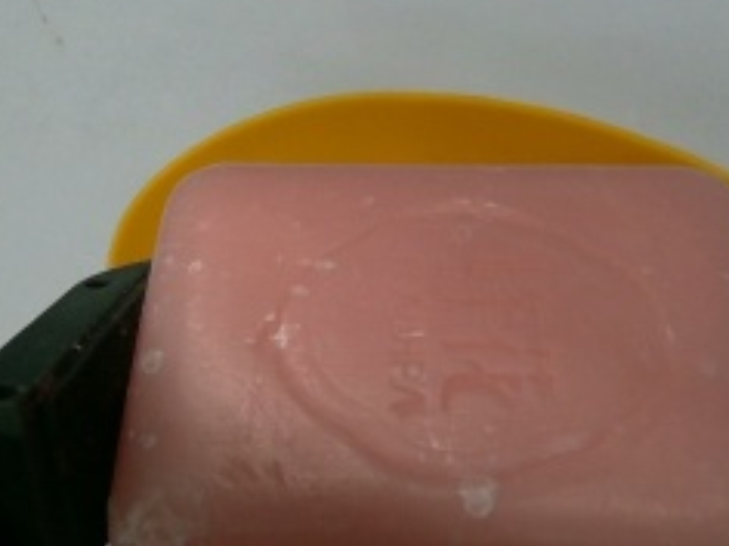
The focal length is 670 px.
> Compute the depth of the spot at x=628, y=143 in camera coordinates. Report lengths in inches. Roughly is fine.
3 in.
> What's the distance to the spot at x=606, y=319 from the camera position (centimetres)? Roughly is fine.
8 cm.
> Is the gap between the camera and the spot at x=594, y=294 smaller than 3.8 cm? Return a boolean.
False
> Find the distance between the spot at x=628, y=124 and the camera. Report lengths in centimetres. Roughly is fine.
16 cm.
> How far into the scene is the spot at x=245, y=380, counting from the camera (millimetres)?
74 mm.
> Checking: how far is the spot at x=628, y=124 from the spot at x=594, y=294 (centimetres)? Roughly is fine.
10 cm.
